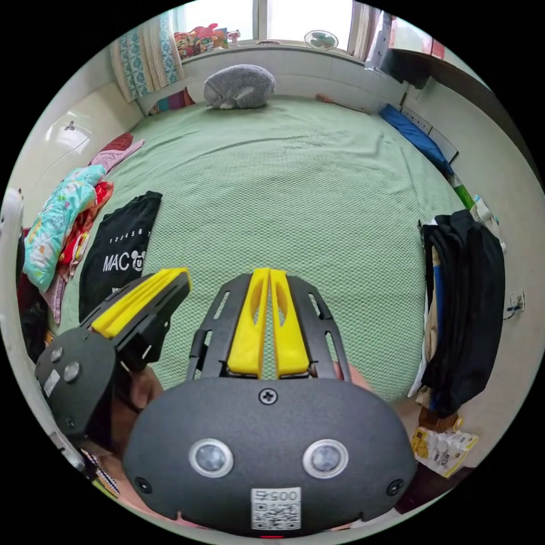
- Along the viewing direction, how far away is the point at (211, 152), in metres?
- 0.394 m from the camera.
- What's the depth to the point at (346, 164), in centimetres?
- Estimated at 37.4 cm.
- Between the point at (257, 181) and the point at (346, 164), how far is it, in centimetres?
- Estimated: 27.4 cm.
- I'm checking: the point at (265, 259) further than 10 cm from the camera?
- yes
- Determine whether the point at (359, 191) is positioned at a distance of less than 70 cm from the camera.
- yes
